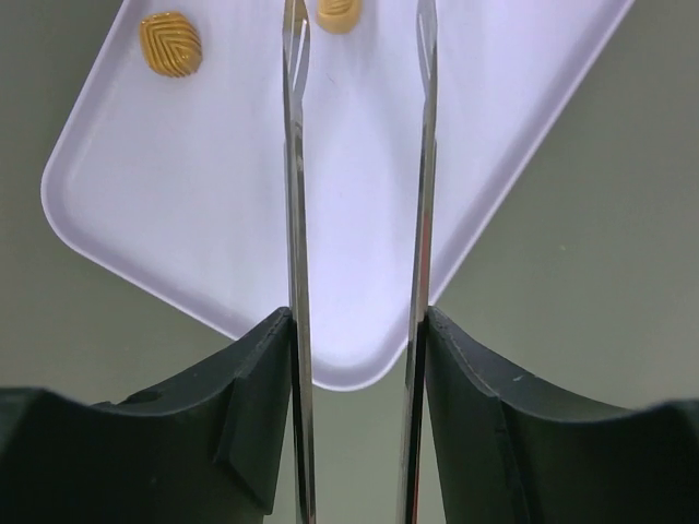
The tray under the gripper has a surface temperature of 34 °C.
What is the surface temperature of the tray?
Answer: 34 °C
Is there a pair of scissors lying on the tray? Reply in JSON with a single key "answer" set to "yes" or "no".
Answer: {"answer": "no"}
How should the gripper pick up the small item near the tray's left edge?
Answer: Gently, by its sides
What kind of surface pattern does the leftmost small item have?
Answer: Ridged, angled lines
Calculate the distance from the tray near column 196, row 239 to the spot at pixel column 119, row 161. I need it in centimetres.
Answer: 6.0
